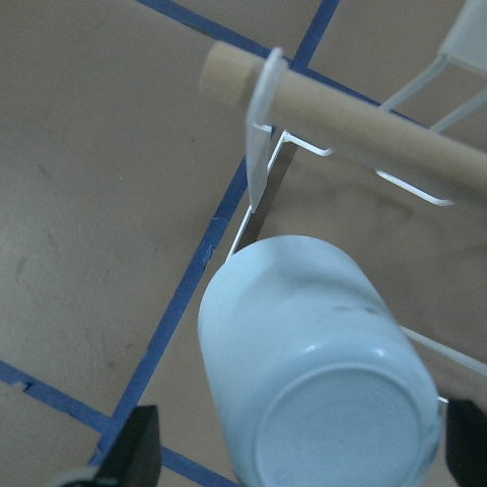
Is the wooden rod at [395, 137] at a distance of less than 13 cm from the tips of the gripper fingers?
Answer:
Yes.
